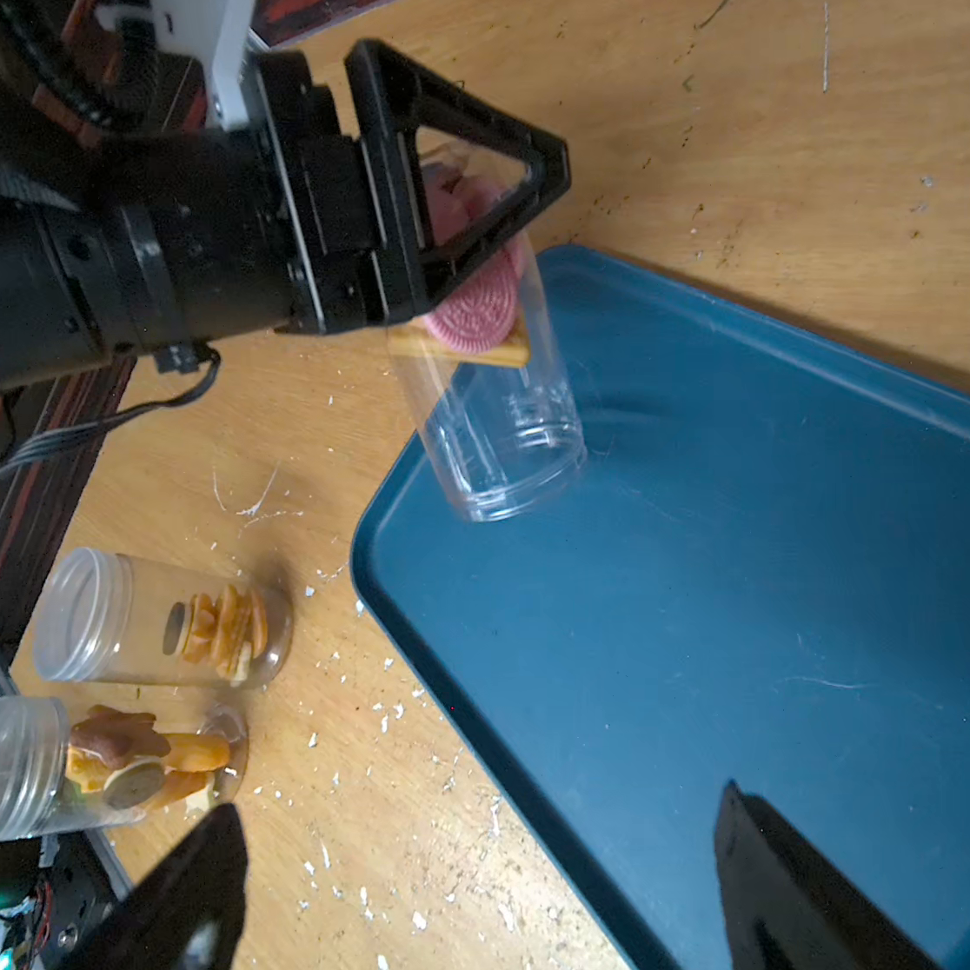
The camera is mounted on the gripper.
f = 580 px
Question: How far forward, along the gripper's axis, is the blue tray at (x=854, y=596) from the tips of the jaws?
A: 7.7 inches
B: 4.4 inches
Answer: B

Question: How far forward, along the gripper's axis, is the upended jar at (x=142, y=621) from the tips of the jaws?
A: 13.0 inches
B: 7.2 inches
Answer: B

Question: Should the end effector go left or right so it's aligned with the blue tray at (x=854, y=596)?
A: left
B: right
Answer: B

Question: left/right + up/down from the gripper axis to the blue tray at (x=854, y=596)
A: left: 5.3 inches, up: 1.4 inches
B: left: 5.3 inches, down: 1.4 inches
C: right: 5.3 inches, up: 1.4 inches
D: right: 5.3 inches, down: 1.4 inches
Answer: D

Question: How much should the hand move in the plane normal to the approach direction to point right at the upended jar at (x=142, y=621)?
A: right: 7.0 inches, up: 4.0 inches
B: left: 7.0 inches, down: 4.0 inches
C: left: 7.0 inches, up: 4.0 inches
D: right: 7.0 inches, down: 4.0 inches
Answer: B

